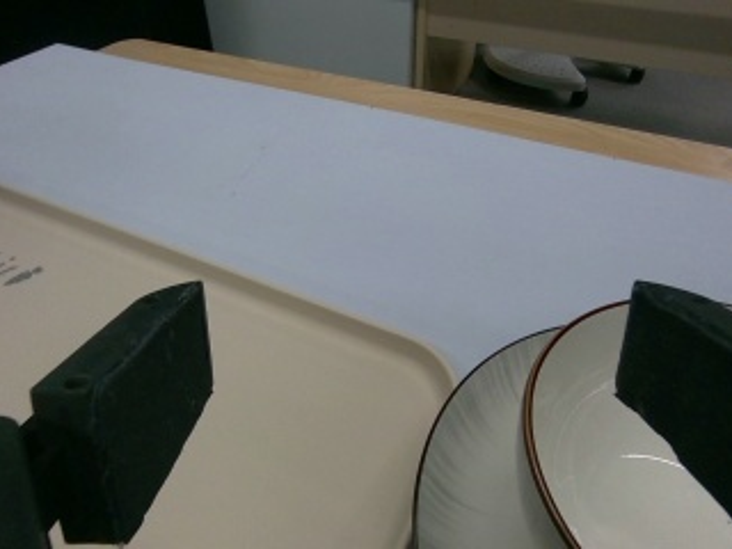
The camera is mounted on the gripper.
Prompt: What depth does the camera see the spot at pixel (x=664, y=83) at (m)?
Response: 1.780

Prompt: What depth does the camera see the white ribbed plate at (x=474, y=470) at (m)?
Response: 0.160

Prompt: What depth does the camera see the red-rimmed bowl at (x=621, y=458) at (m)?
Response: 0.177

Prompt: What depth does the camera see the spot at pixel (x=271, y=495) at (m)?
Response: 0.188

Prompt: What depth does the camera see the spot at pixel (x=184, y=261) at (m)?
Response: 0.280

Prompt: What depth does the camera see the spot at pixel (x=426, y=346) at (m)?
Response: 0.227

